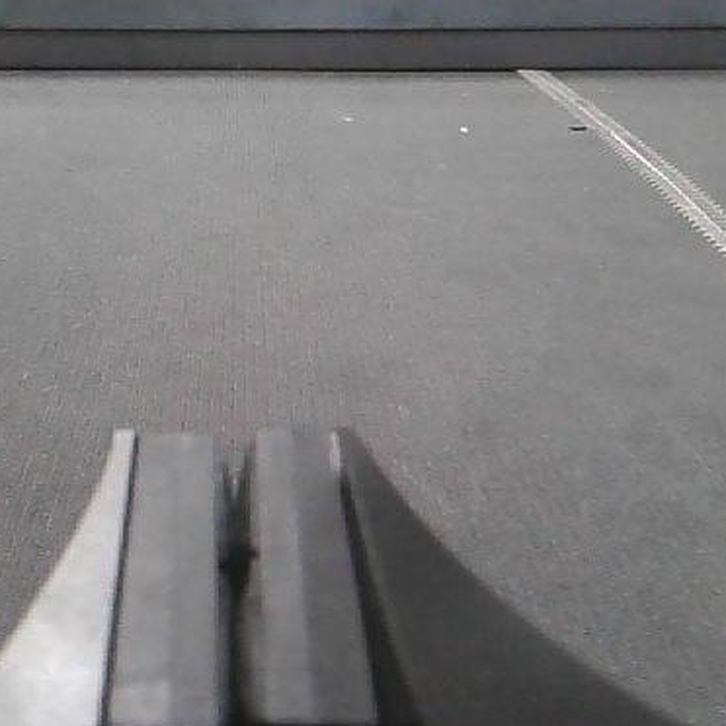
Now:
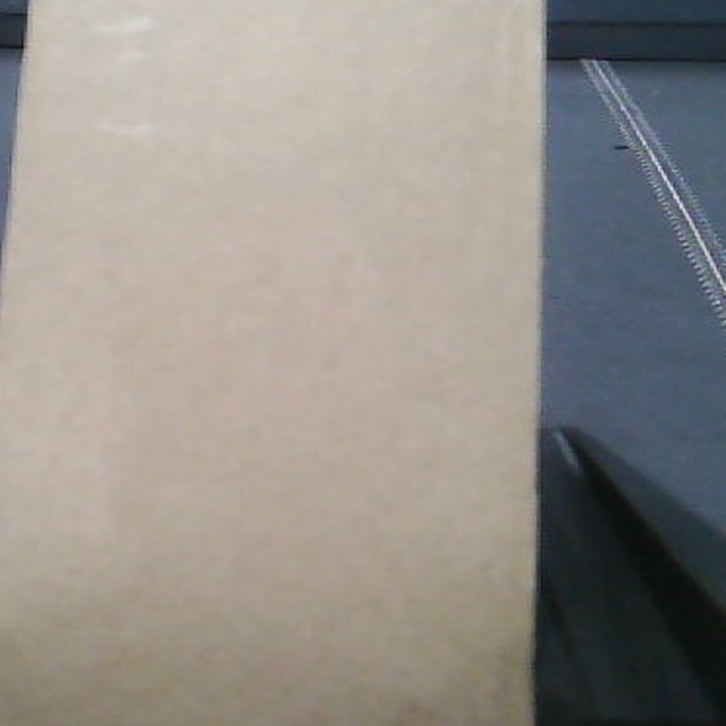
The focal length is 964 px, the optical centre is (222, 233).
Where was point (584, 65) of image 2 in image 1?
[522, 73]
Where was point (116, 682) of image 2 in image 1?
out of view
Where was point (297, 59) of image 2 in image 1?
out of view
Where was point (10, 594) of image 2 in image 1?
out of view
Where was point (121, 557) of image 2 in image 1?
out of view
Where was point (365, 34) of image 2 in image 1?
out of view
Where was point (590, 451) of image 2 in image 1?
on the gripper
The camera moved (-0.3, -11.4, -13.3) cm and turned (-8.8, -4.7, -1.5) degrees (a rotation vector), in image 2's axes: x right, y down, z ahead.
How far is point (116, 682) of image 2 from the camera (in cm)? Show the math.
Same point in image 1: out of view, so can't triangulate
Depth by eye ≈ 8.2 cm
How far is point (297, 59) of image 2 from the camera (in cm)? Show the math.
Same point in image 1: out of view, so can't triangulate
Depth by eye ≈ 8.6 cm
